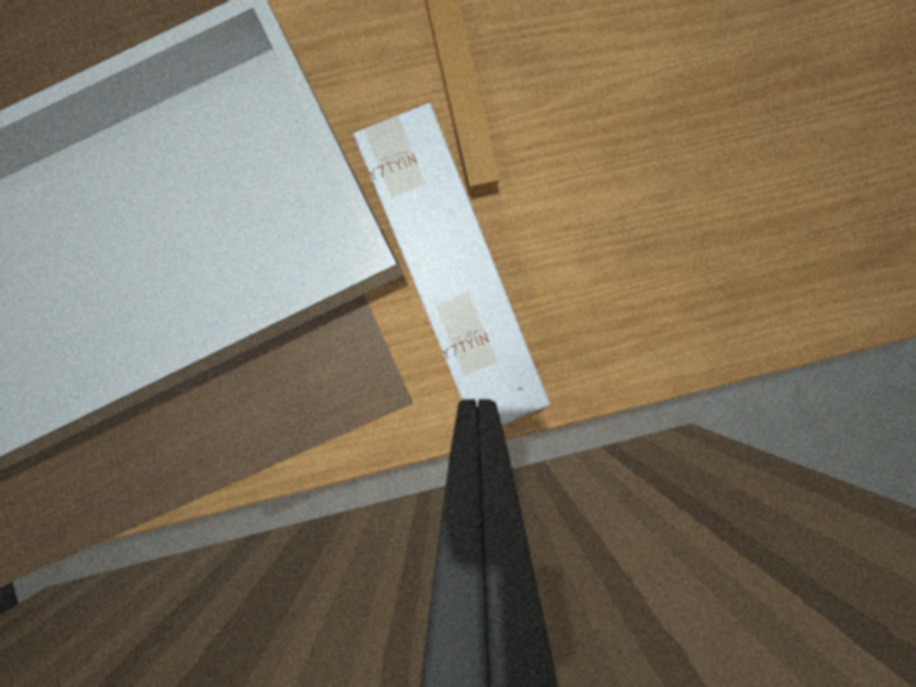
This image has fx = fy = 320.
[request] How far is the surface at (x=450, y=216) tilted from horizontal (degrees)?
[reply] 0
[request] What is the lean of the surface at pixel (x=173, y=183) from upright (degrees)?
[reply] 90
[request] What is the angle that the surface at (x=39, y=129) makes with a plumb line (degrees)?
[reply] 0
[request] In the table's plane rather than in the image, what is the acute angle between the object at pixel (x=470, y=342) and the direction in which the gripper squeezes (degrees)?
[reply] 67
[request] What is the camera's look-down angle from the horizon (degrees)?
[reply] 88
